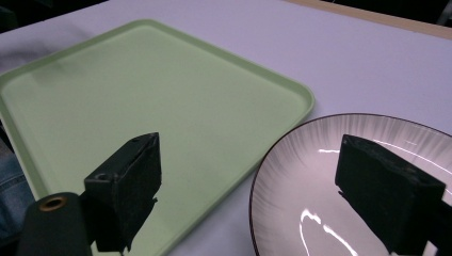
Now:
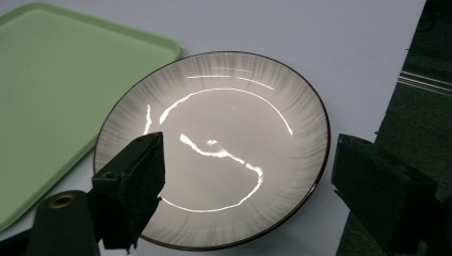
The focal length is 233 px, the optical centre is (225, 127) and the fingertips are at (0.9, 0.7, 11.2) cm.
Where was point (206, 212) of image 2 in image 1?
out of view
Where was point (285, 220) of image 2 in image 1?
out of view
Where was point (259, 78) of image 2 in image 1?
[431, 156]
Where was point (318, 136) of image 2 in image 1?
out of view
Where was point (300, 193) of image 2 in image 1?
out of view
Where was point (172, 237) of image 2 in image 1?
out of view
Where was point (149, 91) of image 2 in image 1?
[293, 145]
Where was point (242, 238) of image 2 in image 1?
out of view
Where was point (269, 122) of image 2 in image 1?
out of view
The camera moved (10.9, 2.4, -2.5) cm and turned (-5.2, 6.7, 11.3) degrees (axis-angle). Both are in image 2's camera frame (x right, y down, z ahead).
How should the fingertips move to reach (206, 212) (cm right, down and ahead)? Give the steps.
Same point in image 1: out of view, so can't triangulate
Depth ≈ 16.9 cm
Right of the camera = (x - centre x) * depth / focal length = (206 - 225) * 16.9 / 233 = -1.4 cm
Down from the camera = (y - centre y) * depth / focal length = (212 - 127) * 16.9 / 233 = 6.2 cm
Offset = (right, down, depth) - fingertips = (-1.4, 6.2, 16.9) - (0.9, 0.7, 11.2) = (-2.3, 5.5, 5.7) cm
Between the fingers? no
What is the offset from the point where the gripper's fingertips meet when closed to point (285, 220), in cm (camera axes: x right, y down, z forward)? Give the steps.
Same point in image 1: out of view, so can't triangulate
Depth ≈ 13.6 cm
Right of the camera = (x - centre x) * depth / focal length = (285 - 225) * 13.6 / 233 = 3.5 cm
Down from the camera = (y - centre y) * depth / focal length = (220 - 127) * 13.6 / 233 = 5.4 cm
Offset = (right, down, depth) - fingertips = (3.5, 5.4, 13.6) - (0.9, 0.7, 11.2) = (2.6, 4.7, 2.4) cm
Between the fingers? no
